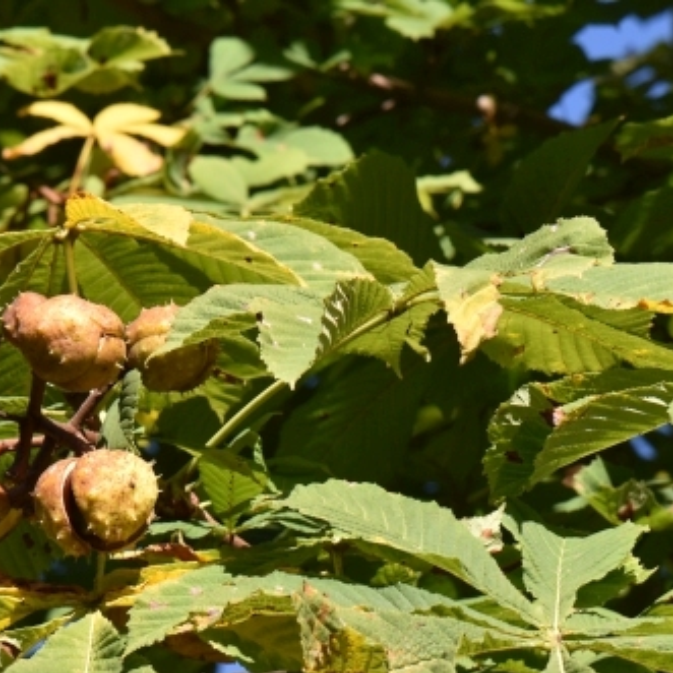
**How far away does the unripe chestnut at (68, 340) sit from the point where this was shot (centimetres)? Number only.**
88.4

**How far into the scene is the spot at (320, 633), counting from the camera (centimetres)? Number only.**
82.1

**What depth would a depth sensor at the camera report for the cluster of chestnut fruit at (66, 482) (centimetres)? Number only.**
87.3

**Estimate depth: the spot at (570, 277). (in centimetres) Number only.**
90.5

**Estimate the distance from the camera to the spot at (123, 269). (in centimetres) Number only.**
98.6

